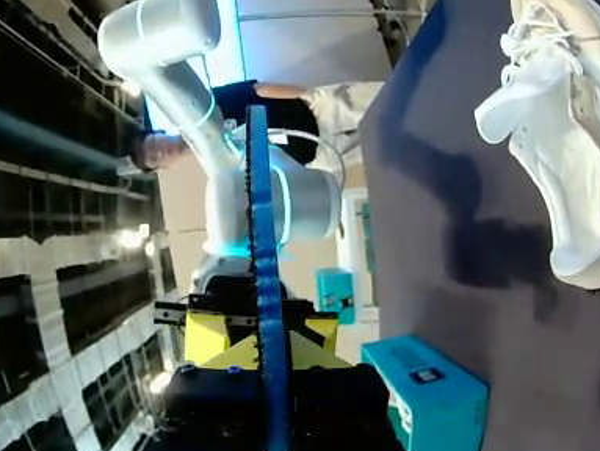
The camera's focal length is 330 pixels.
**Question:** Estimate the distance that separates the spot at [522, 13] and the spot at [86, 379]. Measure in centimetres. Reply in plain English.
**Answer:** The vector from the spot at [522, 13] to the spot at [86, 379] has a length of 530.4 centimetres.

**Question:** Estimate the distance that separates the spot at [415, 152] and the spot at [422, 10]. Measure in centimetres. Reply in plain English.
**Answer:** The vector from the spot at [415, 152] to the spot at [422, 10] has a length of 174.7 centimetres.

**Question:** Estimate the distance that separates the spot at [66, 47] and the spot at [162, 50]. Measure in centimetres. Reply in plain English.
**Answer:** The vector from the spot at [66, 47] to the spot at [162, 50] has a length of 477.1 centimetres.

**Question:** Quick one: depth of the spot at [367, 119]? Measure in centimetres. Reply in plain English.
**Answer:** From where the picture was taken, the spot at [367, 119] is about 98.9 centimetres away.

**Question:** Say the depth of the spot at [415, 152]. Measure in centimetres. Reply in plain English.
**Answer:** Looking through the camera, the spot at [415, 152] is about 67.6 centimetres away.

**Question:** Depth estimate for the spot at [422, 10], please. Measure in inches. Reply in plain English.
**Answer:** From the lens, the spot at [422, 10] is about 68.9 inches away.

